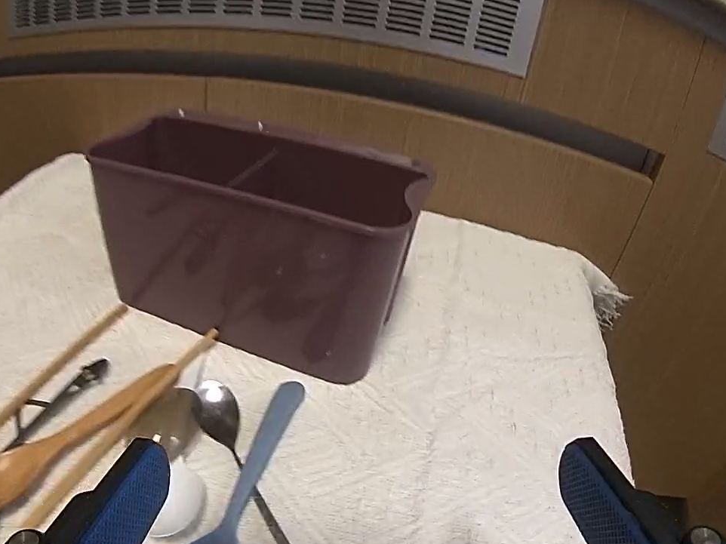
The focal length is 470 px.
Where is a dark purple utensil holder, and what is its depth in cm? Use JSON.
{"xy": [272, 238], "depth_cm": 21.1}
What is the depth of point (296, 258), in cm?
21.5
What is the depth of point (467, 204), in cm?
42.9
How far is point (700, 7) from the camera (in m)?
0.26
